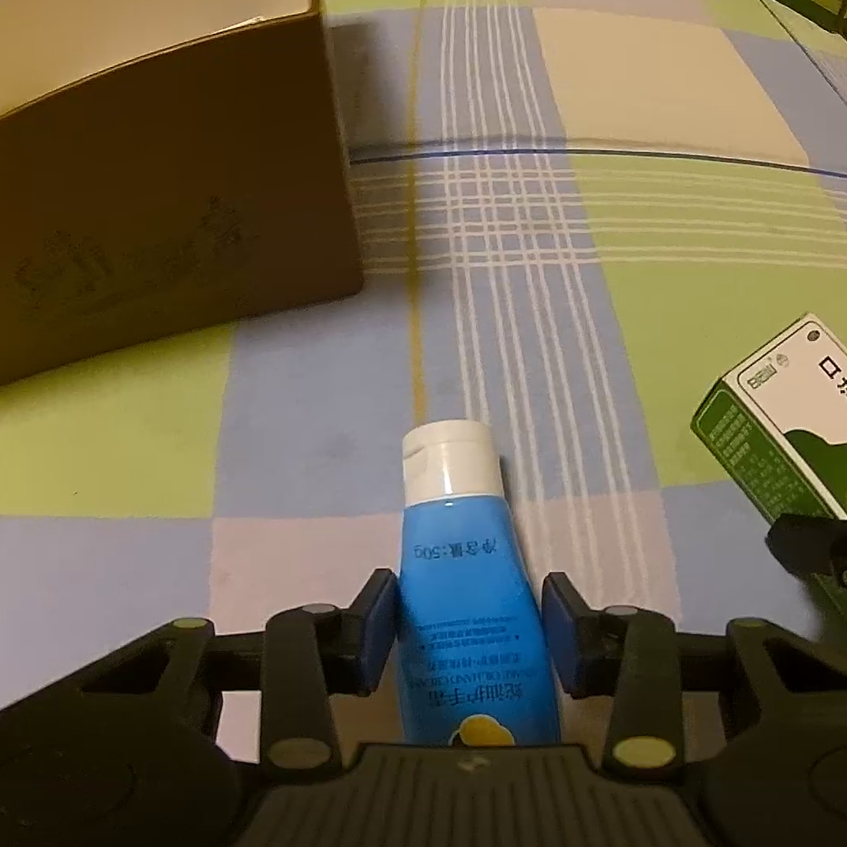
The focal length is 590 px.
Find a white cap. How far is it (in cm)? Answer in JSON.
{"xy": [449, 459], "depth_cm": 16.2}
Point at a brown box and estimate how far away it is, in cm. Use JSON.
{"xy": [129, 124], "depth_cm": 12.2}
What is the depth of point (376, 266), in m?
0.227
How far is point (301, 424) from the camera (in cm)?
19.6
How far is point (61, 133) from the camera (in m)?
0.114
